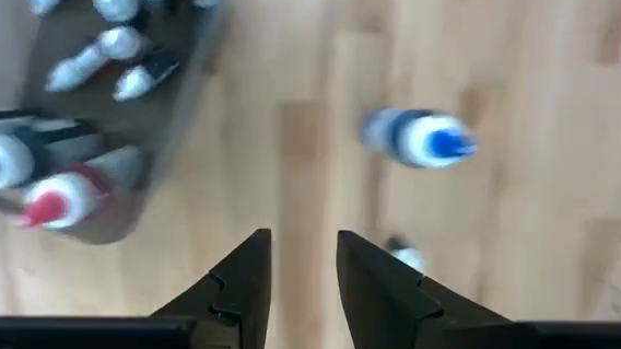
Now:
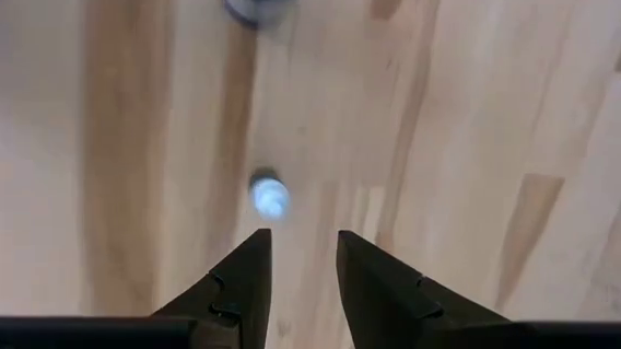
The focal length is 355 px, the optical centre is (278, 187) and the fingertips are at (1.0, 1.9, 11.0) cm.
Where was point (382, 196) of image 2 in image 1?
[480, 249]
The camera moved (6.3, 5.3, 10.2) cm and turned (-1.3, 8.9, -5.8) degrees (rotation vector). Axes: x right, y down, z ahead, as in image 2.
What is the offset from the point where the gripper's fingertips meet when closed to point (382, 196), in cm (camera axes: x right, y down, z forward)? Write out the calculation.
In image 1: (480, 249)
Lens distortion: small
Without the rotation = (480, 249) rotated by (1.3, -8.9, 5.8) degrees = (406, 253)
Disparity in y = 253 - 196 = 57 px
Pixels from centre = 253 - 187 = 66 px
Depth = (focal length * move down - pixels from centre * move ahead) / disparity = (355 * 5.3 - 66 * 10.2) / 57 = (1881.5 - 673.2) / 57 = 1208.3 / 57 = 21.2 cm
Right of the camera = (x - centre x) * depth / focal length = (382 - 278) * 21.2 / 355 = 6.2 cm
Down from the camera = (y - centre y) * depth / focal length = (196 - 187) * 21.2 / 355 = 0.5 cm
Offset = (right, down, depth) - fingertips = (6.2, 0.5, 21.2) - (1.0, 1.9, 11.0) = (5.2, -1.4, 10.2) cm
Would closing now pinch that exact spot? no
